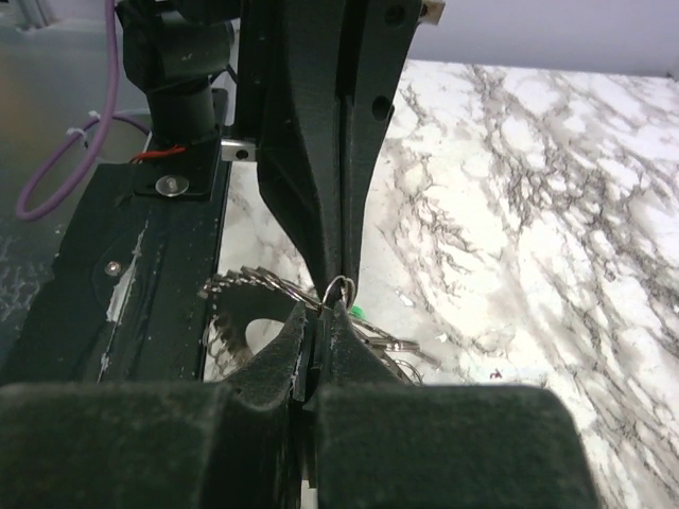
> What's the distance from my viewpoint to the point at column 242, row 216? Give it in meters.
approx. 0.384 meters
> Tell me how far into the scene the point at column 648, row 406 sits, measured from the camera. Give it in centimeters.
approx. 30.0 centimeters
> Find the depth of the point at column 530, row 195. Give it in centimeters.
approx. 44.8 centimeters
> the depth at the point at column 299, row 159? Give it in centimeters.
approx. 17.5 centimeters
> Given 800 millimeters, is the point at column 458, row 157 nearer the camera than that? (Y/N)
Y
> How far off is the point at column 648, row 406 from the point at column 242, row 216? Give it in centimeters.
approx. 35.8 centimeters
